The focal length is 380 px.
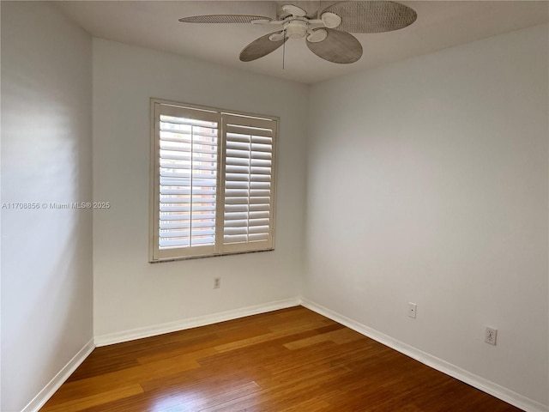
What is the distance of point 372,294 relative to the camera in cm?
332

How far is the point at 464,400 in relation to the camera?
239cm

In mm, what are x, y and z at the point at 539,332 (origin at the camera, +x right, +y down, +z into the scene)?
(1611, 768, 2285)

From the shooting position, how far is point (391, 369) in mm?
2754

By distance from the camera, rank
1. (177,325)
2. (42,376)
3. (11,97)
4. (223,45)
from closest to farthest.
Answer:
1. (11,97)
2. (42,376)
3. (223,45)
4. (177,325)

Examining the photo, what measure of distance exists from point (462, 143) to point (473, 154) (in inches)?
4.2

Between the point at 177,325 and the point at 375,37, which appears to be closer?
the point at 375,37

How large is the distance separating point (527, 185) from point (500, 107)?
0.53 metres

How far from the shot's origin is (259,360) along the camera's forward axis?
2834 mm

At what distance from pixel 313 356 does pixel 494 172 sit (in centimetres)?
185

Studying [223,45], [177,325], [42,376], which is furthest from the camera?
[177,325]

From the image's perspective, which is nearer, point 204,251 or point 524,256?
point 524,256

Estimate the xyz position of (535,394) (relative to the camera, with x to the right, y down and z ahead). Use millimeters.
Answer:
(1591, 1147, 2295)

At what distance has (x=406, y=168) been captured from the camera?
301 centimetres

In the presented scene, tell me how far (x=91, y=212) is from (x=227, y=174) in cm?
117

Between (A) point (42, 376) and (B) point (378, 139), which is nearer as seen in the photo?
(A) point (42, 376)

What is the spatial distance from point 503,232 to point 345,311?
5.41ft

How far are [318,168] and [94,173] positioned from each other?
81.9 inches

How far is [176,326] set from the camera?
3.33 m

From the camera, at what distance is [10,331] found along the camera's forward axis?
6.24 ft

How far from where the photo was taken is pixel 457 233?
105 inches

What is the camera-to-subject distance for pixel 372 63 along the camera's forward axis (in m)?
3.13

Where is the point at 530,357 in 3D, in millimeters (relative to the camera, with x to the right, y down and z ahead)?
(1581, 935, 2326)
